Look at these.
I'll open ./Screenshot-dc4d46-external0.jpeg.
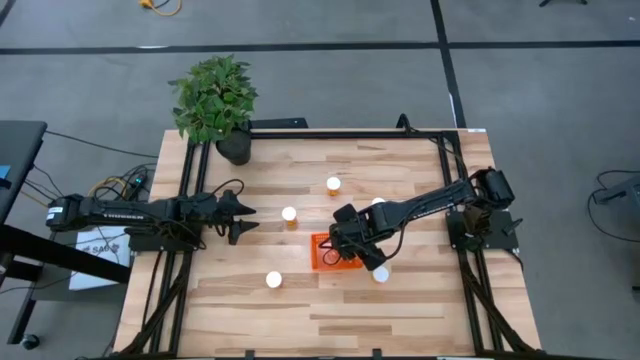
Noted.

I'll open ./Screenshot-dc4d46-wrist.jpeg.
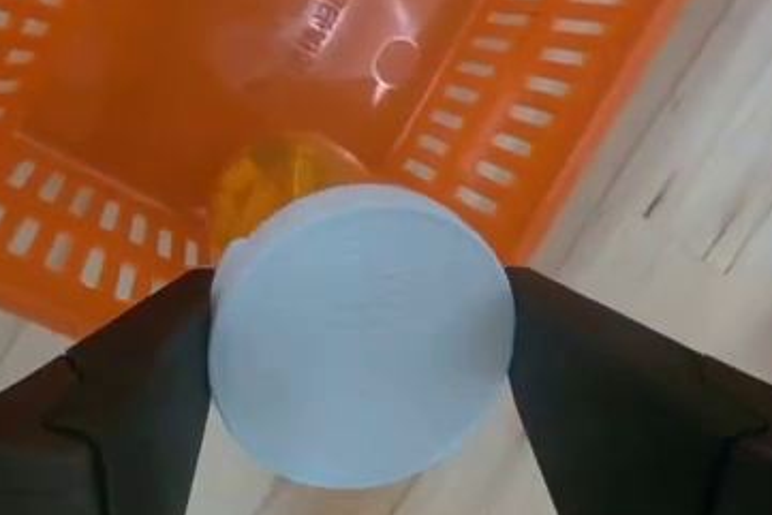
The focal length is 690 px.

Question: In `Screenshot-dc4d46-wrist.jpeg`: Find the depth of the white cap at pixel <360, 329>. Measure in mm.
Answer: 94

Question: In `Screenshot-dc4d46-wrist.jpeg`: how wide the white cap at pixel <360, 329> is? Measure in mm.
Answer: 43

